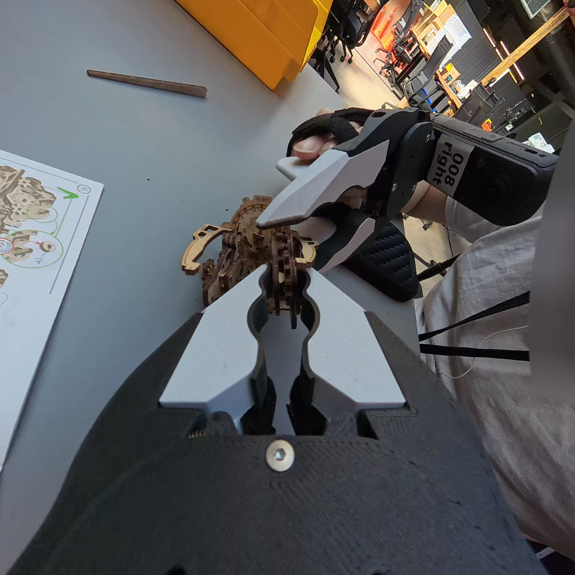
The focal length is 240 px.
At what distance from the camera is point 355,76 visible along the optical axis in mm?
3610

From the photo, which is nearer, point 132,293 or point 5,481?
point 5,481

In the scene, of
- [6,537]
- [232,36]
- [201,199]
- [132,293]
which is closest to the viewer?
[6,537]

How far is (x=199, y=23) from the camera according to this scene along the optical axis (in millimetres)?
309

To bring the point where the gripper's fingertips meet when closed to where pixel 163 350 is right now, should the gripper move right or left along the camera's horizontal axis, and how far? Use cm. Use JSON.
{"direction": "left", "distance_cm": 4.0}

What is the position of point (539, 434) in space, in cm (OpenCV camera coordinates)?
(24.6, 14.3, 23.5)

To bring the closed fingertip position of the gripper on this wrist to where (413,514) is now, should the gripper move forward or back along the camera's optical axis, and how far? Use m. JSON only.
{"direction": "back", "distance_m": 0.110}

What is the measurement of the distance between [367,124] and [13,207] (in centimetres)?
20.4

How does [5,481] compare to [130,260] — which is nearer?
[5,481]

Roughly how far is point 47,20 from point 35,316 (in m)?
0.239

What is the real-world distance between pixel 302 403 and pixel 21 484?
5.57 inches

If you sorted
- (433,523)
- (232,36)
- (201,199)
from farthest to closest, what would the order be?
(232,36) → (201,199) → (433,523)

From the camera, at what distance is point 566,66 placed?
4675mm

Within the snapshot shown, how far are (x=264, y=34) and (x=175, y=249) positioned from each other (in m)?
0.318

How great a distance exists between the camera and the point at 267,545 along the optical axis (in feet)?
0.130

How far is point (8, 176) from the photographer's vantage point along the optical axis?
13.3 centimetres

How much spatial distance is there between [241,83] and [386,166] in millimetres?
261

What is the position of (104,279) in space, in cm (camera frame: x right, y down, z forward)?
(-10.6, -0.5, 14.0)

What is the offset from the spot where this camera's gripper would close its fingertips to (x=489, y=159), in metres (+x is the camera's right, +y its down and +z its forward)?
(0.133, -0.070, 0.006)

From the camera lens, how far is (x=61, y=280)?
12.7 cm

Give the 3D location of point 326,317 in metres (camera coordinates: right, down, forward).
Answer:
(0.015, 0.012, 0.092)

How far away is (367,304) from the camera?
277 millimetres

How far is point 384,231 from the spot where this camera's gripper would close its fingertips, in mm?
239

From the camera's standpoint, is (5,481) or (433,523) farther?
(5,481)

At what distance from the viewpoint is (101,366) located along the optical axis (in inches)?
4.88

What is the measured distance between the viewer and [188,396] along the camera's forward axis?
0.065 m

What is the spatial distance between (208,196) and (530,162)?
0.222m
